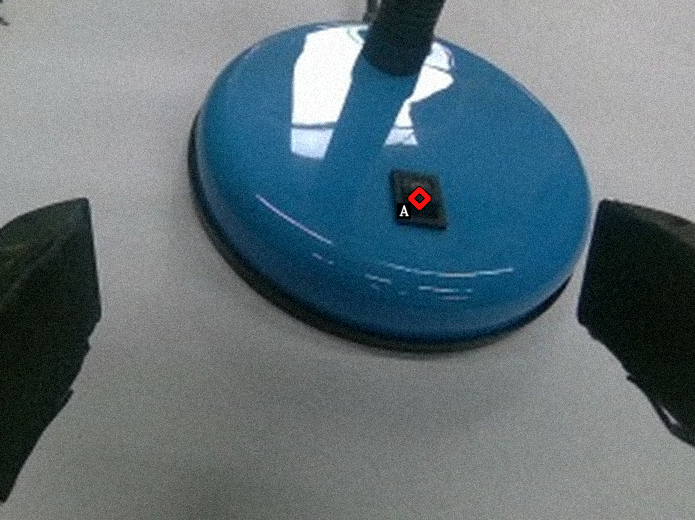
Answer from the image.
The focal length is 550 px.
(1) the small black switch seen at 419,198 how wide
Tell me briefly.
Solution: Somewhere near 1.5 centimetres.
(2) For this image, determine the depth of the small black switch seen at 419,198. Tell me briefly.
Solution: The depth is 16.3 centimetres.
